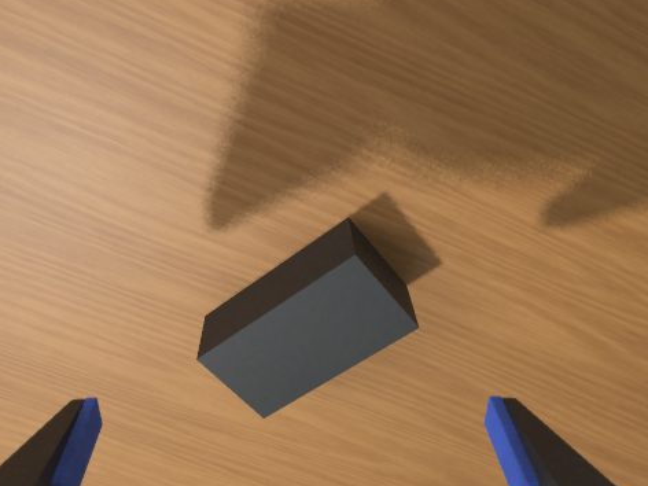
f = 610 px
What's nearer the camera in this picture, the point at column 475, row 413 or the point at column 84, row 192? point at column 84, row 192
The block seen at column 306, row 320 — depth? (Unit: inches) Just the number. 6.1
How far is the point at column 262, row 3 from where the picture was taken? (Unit: inches) Just the number. 5.3
Say the depth of the point at column 159, row 89. (Unit: inches) Just the number. 5.6
Which is closest to the camera between the point at column 116, row 47 and the point at column 198, row 216? point at column 116, row 47
Find out if the point at column 7, row 91 is farther than 13 in from the camera No
